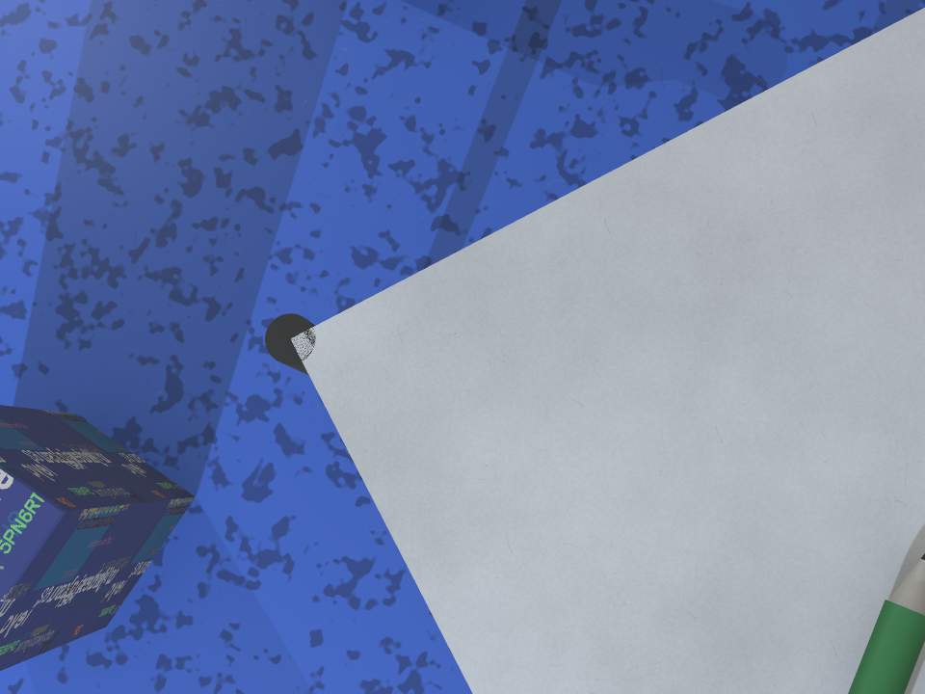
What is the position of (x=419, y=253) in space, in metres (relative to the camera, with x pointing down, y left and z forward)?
(-0.044, 0.020, 0.685)

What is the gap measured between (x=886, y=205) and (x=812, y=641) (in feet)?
0.36

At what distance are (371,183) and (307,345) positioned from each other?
333 millimetres

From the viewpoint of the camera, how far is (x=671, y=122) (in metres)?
0.69

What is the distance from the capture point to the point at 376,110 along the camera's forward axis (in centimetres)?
69.1

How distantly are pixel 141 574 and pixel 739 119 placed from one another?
410 mm

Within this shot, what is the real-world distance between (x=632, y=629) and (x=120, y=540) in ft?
0.95

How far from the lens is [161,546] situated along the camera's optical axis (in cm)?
67.5

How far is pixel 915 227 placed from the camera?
0.36 metres

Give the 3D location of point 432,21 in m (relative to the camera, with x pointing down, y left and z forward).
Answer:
(-0.154, 0.014, 0.693)

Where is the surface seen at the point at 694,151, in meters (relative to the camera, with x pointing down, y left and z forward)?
(-0.049, -0.058, 0.365)

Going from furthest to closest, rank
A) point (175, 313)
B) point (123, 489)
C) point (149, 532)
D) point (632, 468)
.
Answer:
point (175, 313) > point (149, 532) > point (123, 489) > point (632, 468)

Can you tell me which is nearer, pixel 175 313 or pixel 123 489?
pixel 123 489

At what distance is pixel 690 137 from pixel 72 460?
0.31 metres

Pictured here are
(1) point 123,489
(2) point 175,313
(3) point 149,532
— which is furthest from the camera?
(2) point 175,313

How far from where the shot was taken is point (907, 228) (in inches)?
14.24

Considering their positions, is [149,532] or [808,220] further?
[149,532]

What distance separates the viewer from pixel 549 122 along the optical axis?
68.8cm

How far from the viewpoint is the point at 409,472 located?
0.36 m

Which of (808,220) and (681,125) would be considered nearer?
(808,220)

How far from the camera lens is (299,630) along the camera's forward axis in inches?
26.46

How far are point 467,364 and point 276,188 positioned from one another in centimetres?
34.8

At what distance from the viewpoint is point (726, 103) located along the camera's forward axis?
2.252ft
